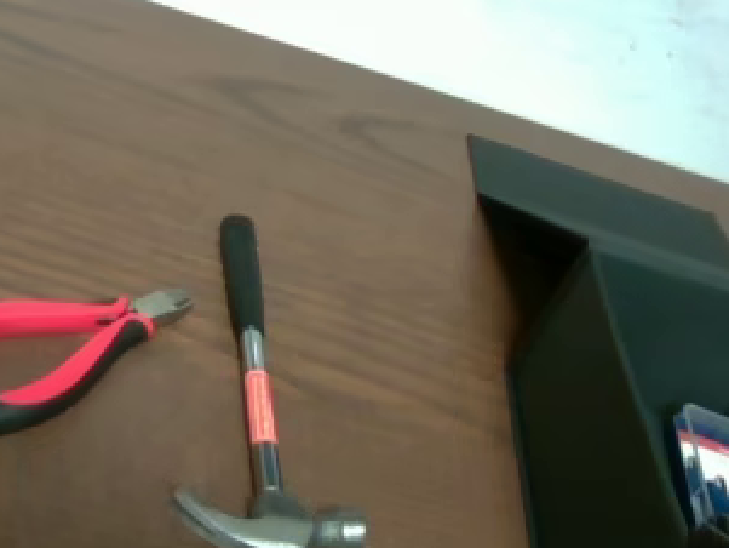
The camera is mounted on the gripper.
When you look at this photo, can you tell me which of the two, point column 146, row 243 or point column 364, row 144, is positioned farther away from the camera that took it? Point column 364, row 144
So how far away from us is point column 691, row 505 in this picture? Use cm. 34.6 cm
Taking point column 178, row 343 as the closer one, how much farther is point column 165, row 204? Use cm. 6.9 cm
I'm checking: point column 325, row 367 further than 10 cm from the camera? Yes
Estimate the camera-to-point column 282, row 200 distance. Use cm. 43.2 cm
